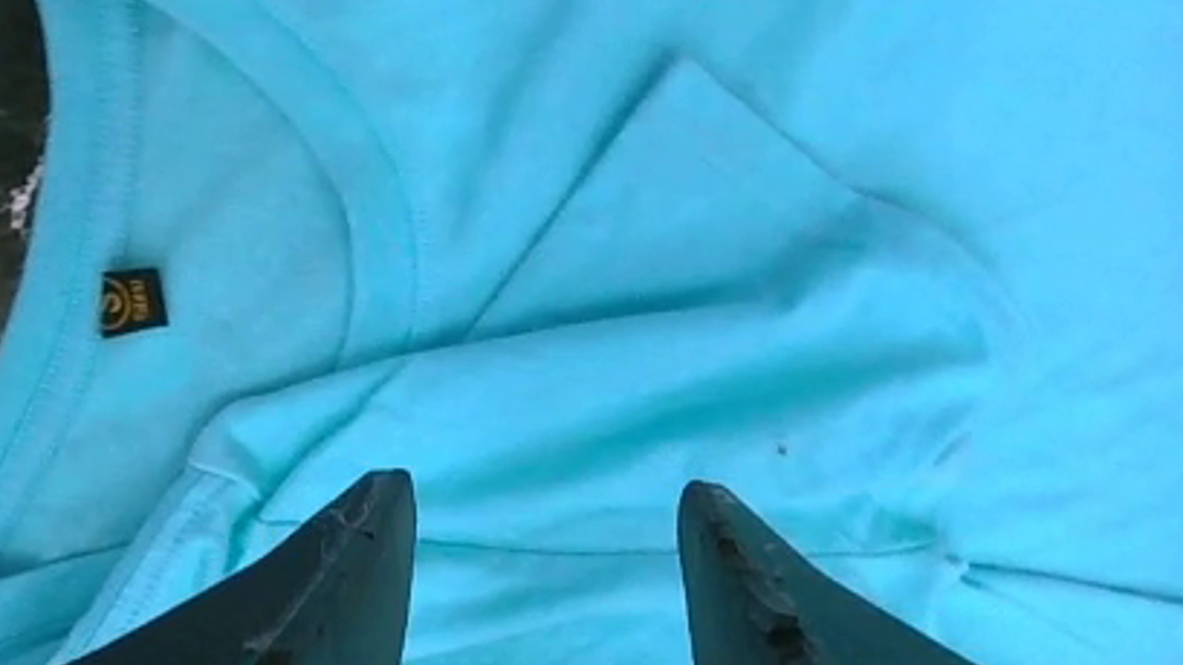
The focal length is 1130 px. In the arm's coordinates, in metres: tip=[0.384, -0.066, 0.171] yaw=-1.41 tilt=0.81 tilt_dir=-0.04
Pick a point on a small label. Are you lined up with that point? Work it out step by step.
Small label: at (134, 305)
Going straight down, the gripper lands at: (437, 395)
Error right in the picture ≈ -0.075 m
Error up in the picture ≈ 0.022 m
Picture right, in the arm's axes = (cos(yaw), sin(yaw)) = (cos(-1.41), sin(-1.41)) = (0.160, -0.987)
Picture up, in the arm's axes = (-sin(yaw), cos(yaw)) = (0.987, 0.160)
Move = error right · picture right + error up · picture up = -0.075 · (0.160, -0.987) + 0.022 · (0.987, 0.160) = (0.010, 0.078) m
New position = tip + move = (0.384, -0.066) + (0.010, 0.078) = (0.394, 0.012) m
Length of the move = √(0.010² + 0.078²) = 0.079 m
Lined up (within 0.02 m)? 0.079 ≥ 0.02, so no
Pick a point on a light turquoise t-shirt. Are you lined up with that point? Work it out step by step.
Light turquoise t-shirt: at (623, 82)
Going straight down, the gripper lands at: (437, 395)
Error right in the picture ≈ 0.050 m
Error up in the picture ≈ 0.082 m
Picture right, in the arm's axes = (cos(yaw), sin(yaw)) = (cos(-1.41), sin(-1.41)) = (0.160, -0.987)
Picture up, in the arm's axes = (-sin(yaw), cos(yaw)) = (0.987, 0.160)
Move = error right · picture right + error up · picture up = 0.050 · (0.160, -0.987) + 0.082 · (0.987, 0.160) = (0.089, -0.036) m
New position = tip + move = (0.384, -0.066) + (0.089, -0.036) = (0.473, -0.102) m
Length of the move = √(0.089² + (-0.036)²) = 0.096 m
Lined up (within 0.02 m)? 0.096 ≥ 0.02, so no
